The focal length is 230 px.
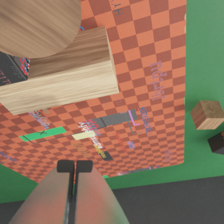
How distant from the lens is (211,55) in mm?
249

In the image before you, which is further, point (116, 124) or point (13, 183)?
point (13, 183)

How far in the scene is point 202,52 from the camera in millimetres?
244

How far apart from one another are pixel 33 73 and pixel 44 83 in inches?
0.47

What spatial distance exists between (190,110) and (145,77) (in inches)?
4.44

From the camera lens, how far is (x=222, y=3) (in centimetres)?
19.9

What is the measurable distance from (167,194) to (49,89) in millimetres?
544

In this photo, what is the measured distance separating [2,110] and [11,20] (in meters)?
0.207

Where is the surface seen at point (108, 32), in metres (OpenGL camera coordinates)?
(-0.004, 0.072, -0.208)

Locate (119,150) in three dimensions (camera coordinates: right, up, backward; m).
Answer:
(0.014, -0.071, -0.427)

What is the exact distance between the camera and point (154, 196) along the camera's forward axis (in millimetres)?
635

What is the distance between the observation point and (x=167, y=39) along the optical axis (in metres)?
0.224

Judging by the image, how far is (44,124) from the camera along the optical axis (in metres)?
0.324

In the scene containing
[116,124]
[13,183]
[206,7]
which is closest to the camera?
[206,7]

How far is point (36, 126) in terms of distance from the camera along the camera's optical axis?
0.325 meters

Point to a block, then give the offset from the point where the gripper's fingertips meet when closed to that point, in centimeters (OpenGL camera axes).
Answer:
(64,76), offset (-1.9, 5.5, -6.7)

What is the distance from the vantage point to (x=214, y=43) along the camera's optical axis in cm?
23.6
